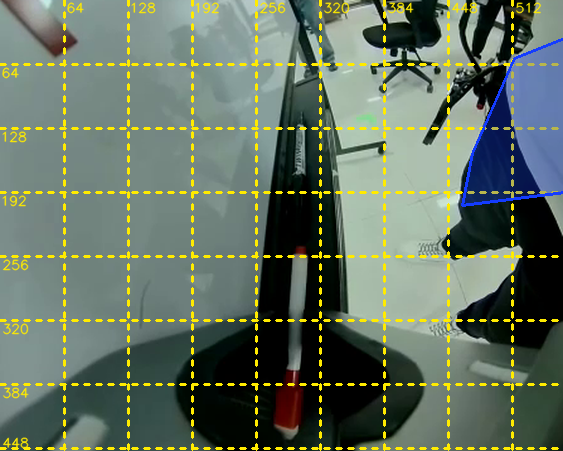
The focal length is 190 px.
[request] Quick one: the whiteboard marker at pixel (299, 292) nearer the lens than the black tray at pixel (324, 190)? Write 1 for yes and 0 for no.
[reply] 1
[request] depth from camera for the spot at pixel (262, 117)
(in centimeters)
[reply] About 15.0 cm
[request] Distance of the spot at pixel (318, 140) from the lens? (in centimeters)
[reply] About 16.2 cm
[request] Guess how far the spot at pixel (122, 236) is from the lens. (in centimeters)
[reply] About 5.0 cm
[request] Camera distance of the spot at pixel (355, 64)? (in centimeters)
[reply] About 169.0 cm
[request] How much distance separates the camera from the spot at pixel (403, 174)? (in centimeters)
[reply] About 95.9 cm
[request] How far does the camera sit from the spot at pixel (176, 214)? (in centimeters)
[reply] About 6.9 cm
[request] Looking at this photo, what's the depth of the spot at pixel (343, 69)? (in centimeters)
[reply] About 172.8 cm
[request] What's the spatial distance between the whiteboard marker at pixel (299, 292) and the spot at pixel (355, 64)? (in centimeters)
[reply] About 261.9 cm
